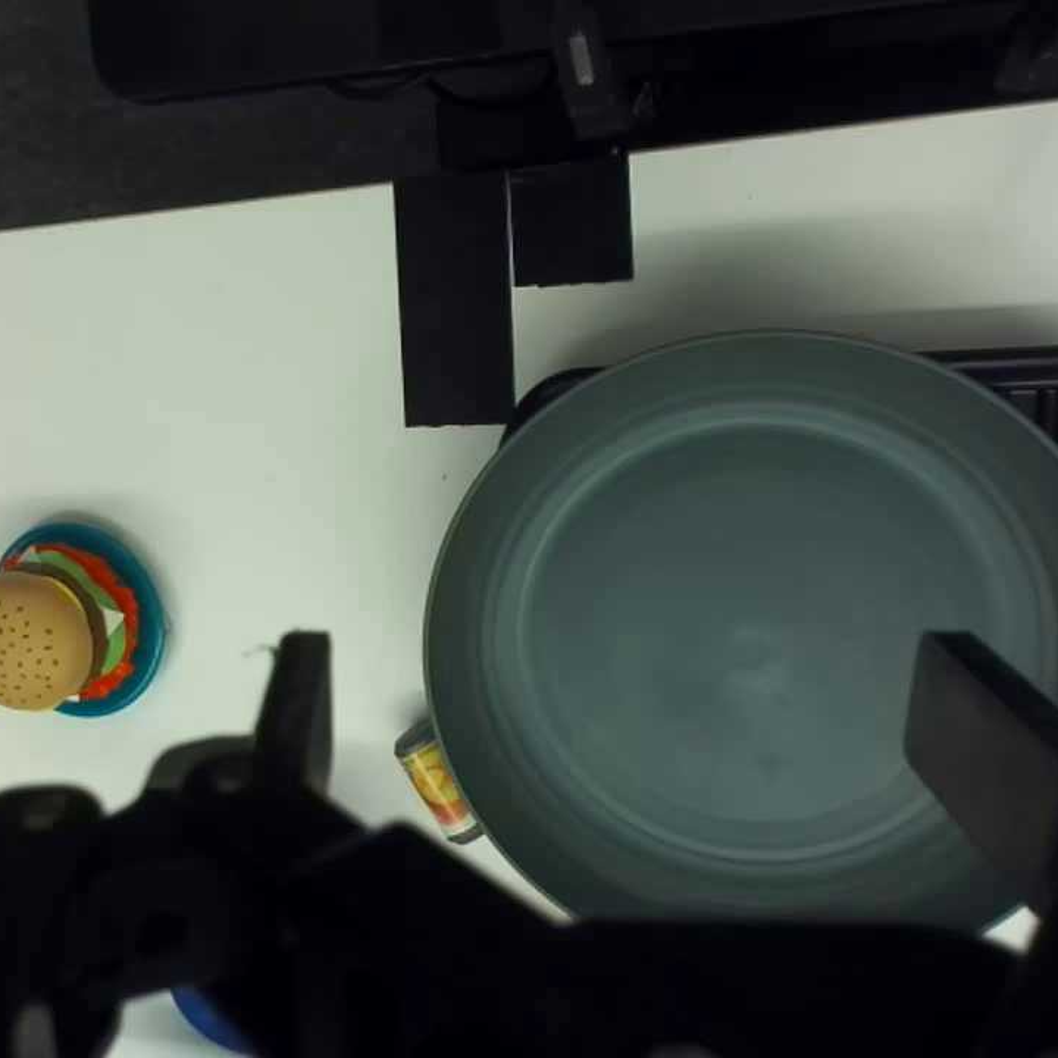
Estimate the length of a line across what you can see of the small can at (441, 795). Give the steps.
Physical size ≈ 5.8 cm
Edge pixels: (408, 728), (465, 844)
Size in the image = √((465 − 408)² + (844 − 728)²) = 129 px
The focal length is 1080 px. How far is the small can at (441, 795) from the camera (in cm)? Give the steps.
Depth = focal length × physical size ÷ size in the image = 1080 × 5.8 ÷ 129 = 48.6 cm
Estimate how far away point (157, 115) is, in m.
1.281
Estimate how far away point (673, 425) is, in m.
0.417
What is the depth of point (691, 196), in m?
0.440
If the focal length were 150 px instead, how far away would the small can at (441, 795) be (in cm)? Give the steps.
Depth = focal length × physical size ÷ size in the image = 150 × 5.8 ÷ 129 = 6.7 cm
